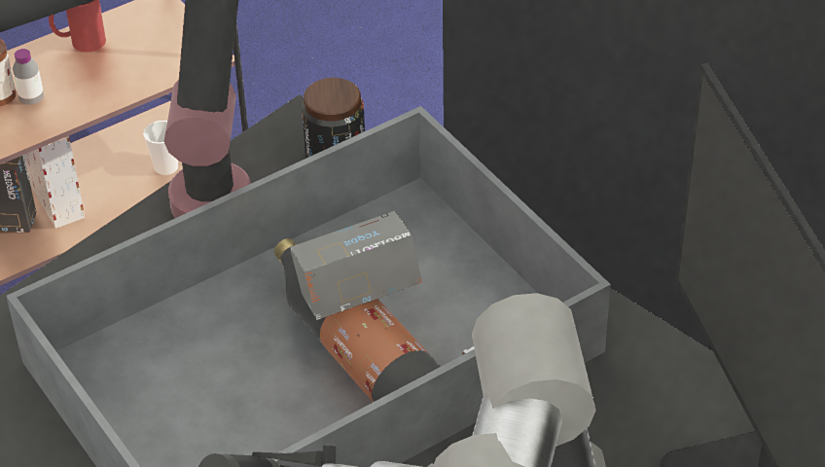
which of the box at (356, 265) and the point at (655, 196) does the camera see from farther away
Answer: the point at (655, 196)
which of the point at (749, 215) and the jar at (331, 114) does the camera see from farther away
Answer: the jar at (331, 114)
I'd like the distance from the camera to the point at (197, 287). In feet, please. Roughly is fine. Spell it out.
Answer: eight feet
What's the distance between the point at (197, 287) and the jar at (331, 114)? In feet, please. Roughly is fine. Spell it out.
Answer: one foot
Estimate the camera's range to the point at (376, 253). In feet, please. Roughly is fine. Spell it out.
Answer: seven feet
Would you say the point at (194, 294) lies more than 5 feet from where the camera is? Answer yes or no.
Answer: yes
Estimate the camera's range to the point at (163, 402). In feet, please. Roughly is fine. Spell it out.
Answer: seven feet
